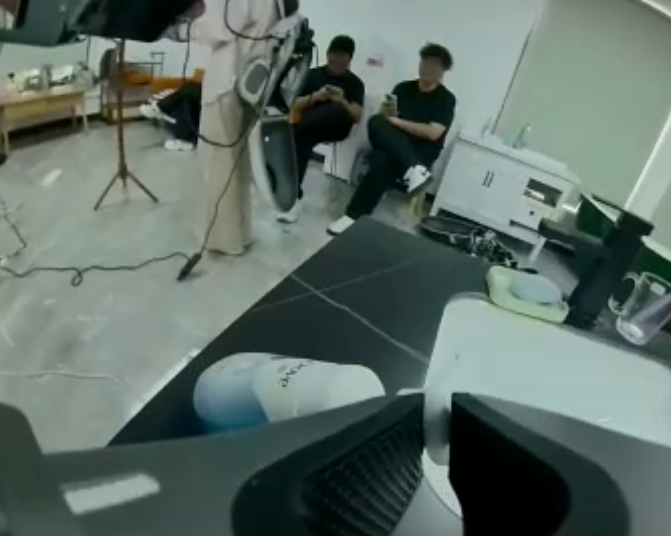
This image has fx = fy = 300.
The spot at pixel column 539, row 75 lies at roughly 1.86 m from the camera.
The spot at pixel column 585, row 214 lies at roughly 1.77 m from the camera.
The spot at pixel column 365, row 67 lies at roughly 2.48 m from the camera.
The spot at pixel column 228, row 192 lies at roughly 1.50 m from the camera.
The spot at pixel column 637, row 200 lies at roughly 1.76 m from the camera.
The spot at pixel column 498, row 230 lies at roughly 2.12 m from the camera.
